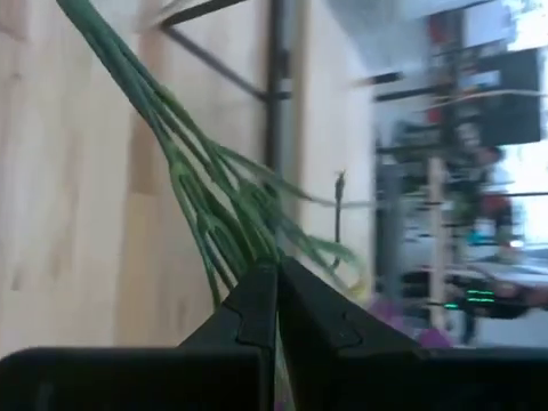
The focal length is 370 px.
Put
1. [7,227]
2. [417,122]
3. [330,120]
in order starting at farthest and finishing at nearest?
[417,122]
[330,120]
[7,227]

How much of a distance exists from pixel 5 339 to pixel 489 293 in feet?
11.04

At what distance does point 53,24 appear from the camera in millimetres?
248

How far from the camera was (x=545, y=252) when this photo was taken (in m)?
2.96

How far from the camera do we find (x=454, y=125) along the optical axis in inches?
118.45

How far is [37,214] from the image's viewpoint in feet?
0.77

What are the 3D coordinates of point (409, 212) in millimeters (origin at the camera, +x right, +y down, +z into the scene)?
(1031, 57, 2953)

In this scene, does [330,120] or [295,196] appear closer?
[295,196]

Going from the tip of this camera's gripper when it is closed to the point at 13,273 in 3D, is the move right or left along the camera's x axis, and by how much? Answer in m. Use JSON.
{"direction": "left", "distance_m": 0.167}

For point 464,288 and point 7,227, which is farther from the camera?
point 464,288

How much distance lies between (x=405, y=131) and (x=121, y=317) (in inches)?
130.45

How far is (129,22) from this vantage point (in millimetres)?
309

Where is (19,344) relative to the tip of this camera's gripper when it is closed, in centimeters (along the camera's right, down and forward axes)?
(-16.4, 7.1, 11.3)

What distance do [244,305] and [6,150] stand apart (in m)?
0.23

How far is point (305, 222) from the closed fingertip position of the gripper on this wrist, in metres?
0.16

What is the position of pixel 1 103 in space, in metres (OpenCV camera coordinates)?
(-0.172, -0.065, 0.217)

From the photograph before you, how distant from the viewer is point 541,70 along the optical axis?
2.84 metres

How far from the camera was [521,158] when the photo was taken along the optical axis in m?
2.98

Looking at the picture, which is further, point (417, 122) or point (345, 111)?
point (417, 122)

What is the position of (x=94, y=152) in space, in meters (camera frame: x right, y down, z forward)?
(-0.140, -0.041, 0.276)

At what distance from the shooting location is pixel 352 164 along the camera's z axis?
14.67 inches

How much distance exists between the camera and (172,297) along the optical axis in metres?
0.35

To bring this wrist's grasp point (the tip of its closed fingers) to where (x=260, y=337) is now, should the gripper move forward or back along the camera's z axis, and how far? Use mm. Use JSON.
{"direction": "back", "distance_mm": 48}

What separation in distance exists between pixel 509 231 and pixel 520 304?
0.56 m

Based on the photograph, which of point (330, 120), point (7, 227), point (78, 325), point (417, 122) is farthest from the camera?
point (417, 122)

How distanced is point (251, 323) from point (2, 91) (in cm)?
24.5

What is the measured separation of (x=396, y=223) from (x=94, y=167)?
2756 mm
